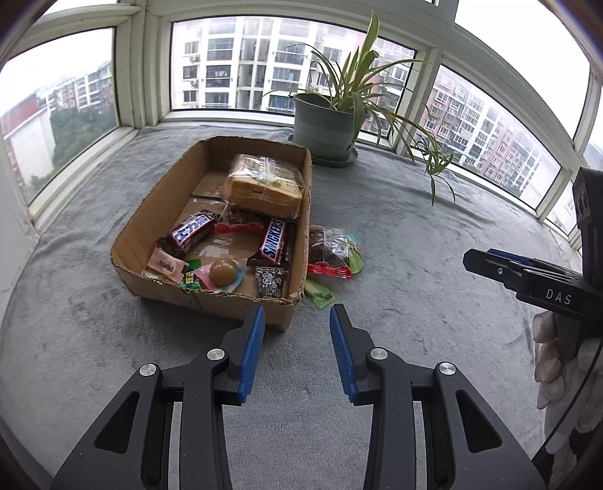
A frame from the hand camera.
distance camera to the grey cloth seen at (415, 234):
33.1 centimetres
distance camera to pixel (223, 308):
16.7 centimetres
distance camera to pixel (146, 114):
44.6 centimetres
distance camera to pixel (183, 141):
42.1 centimetres
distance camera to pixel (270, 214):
24.8 centimetres
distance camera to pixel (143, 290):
16.3 centimetres
